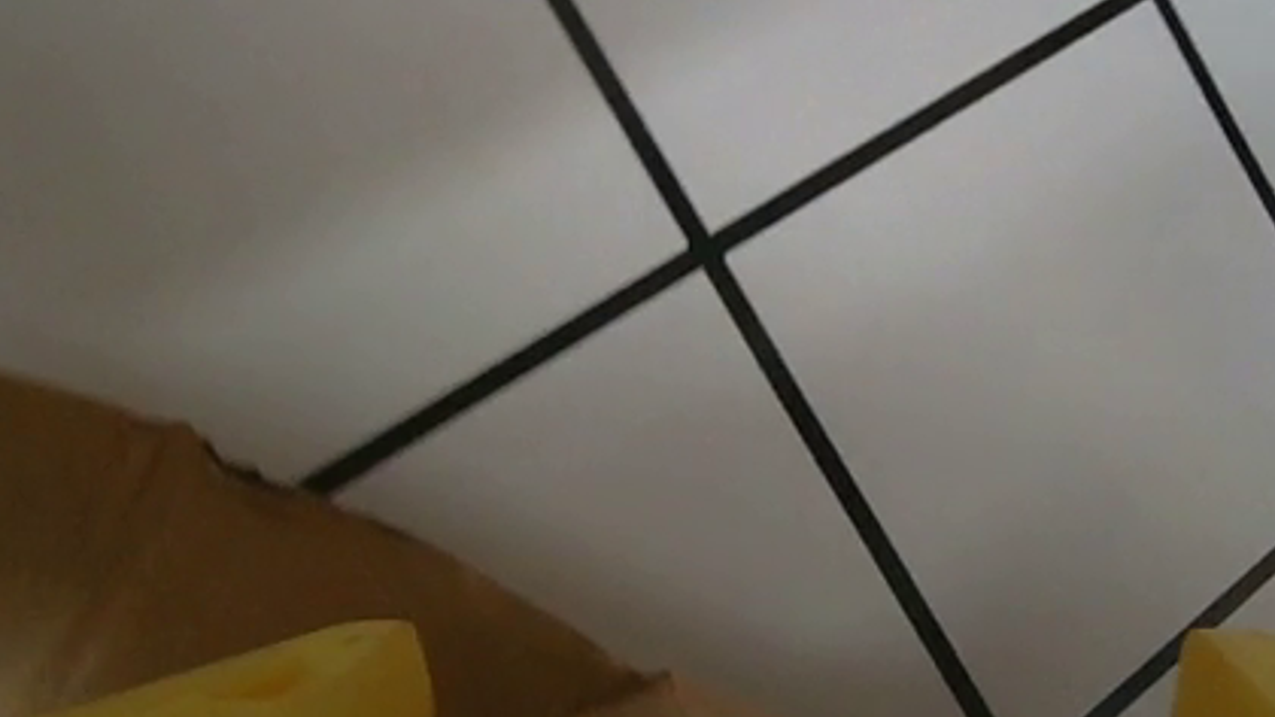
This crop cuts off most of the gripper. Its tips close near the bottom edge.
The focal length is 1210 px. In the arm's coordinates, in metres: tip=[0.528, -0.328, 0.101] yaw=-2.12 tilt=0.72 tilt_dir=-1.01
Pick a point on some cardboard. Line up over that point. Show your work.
Cardboard: pixel (37, 551)
Spot straight below the gripper: (580, 579)
Offset right in the image ≈ -0.069 m
Offset up in the image ≈ 0.005 m
Image right, in the arm's axes = (cos(yaw), sin(yaw)) = (cos(-2.12), sin(-2.12)) = (-0.522, -0.853)
Image up, in the arm's axes = (-sin(yaw), cos(yaw)) = (0.853, -0.522)
Move = offset right × image right + offset up × image up = -0.069 × (-0.522, -0.853) + 0.005 × (0.853, -0.522) = (0.040, 0.056) m
New position = tip + move = (0.528, -0.328) + (0.040, 0.056) = (0.568, -0.272) m
Distance to move = √(0.040² + 0.056²) = 0.069 m
Lined up before moving (within 0.02 m)? 0.069 ≥ 0.02, so no
